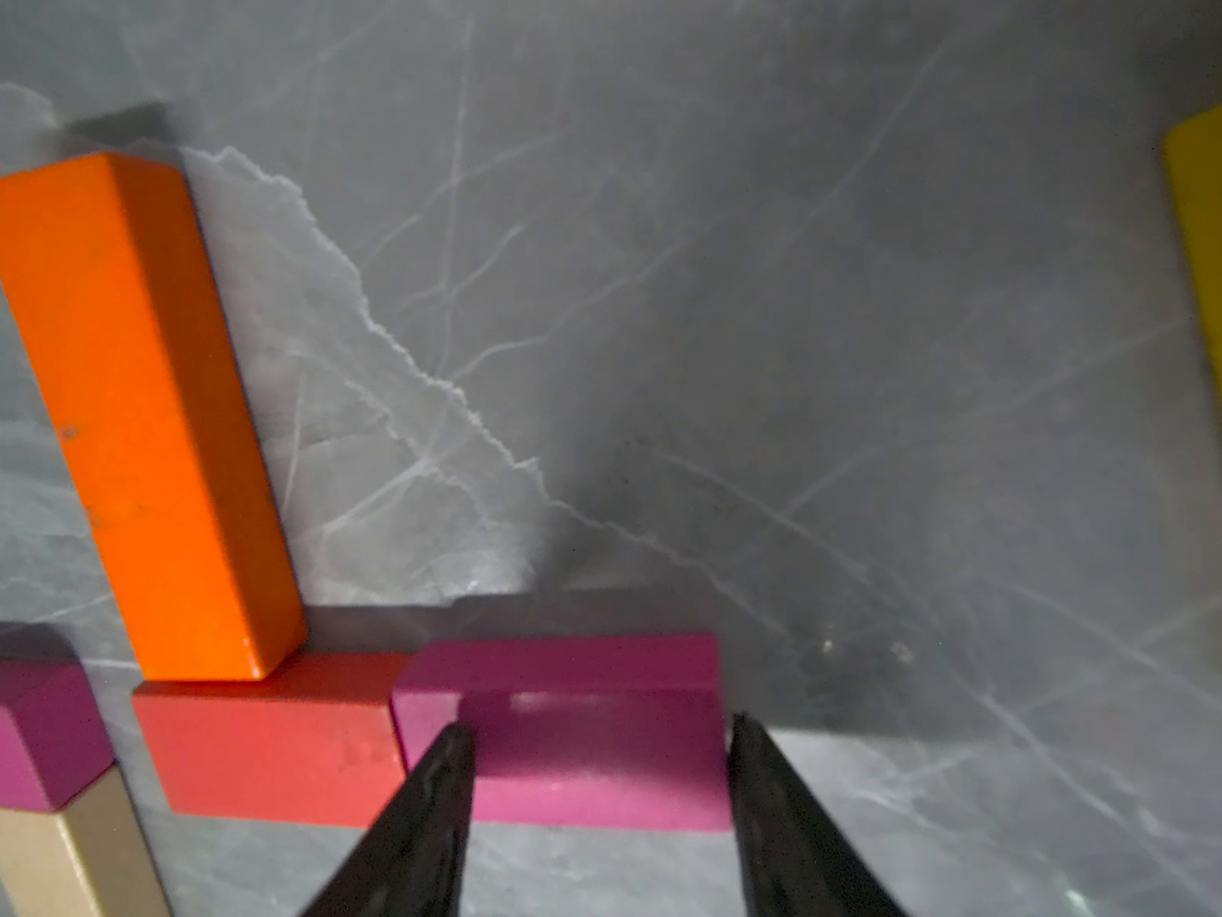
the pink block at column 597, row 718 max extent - 5.9 centimeters
